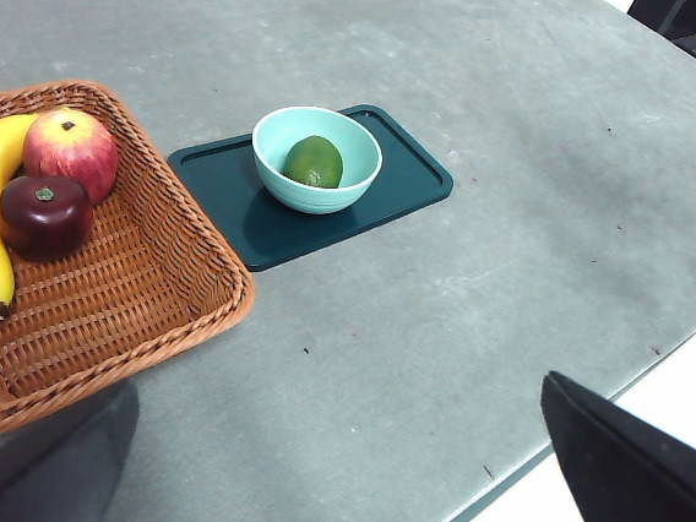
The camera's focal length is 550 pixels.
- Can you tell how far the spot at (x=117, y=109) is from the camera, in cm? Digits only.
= 47.2
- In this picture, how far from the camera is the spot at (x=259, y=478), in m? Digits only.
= 0.363
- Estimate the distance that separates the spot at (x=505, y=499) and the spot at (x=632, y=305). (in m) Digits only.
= 0.249
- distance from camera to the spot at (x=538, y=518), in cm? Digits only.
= 38.6
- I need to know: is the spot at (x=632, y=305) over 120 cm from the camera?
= no
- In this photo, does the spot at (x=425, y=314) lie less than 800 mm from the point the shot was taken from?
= yes
